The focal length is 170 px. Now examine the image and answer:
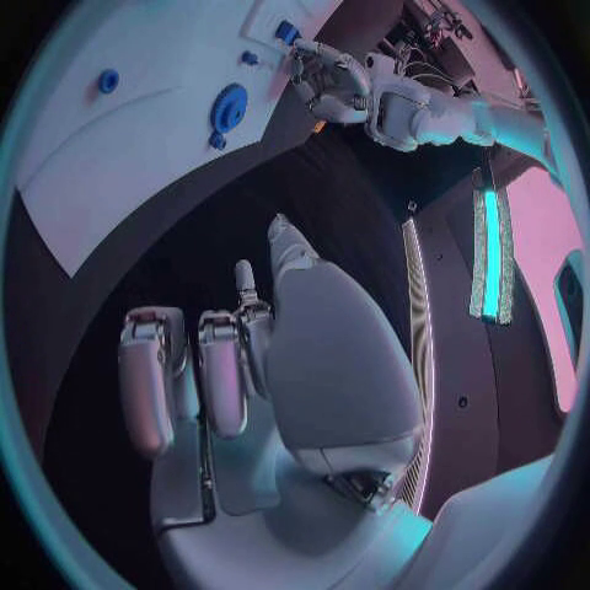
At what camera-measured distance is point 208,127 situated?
16.5cm

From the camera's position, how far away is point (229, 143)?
234 mm

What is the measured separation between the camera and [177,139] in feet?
0.447

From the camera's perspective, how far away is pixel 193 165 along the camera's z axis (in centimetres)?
19.6

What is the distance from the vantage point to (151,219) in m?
0.193

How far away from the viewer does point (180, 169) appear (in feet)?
0.576
